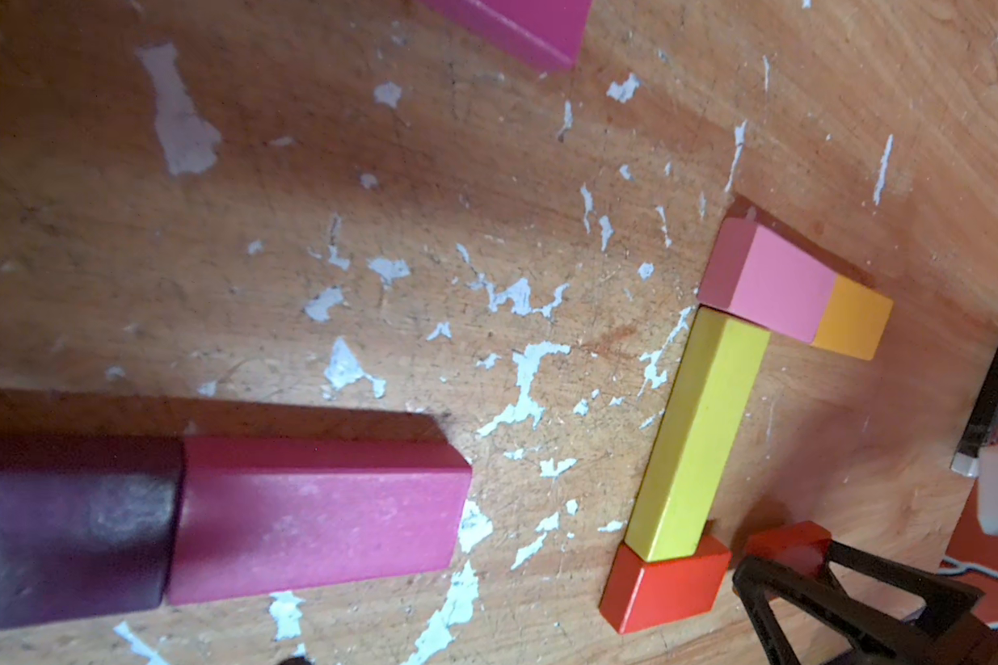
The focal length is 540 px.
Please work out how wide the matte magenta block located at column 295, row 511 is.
Roughly 30 mm
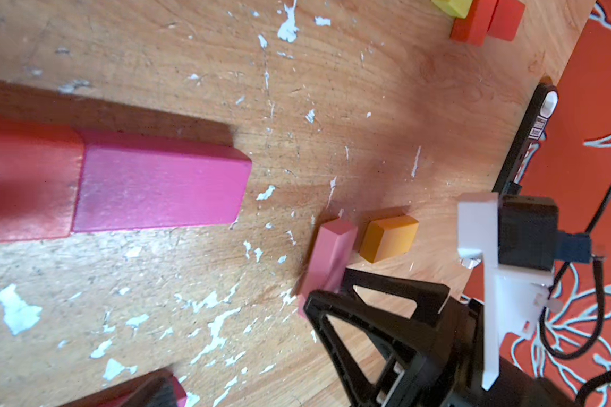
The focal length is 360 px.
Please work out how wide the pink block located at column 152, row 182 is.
Roughly 30 mm
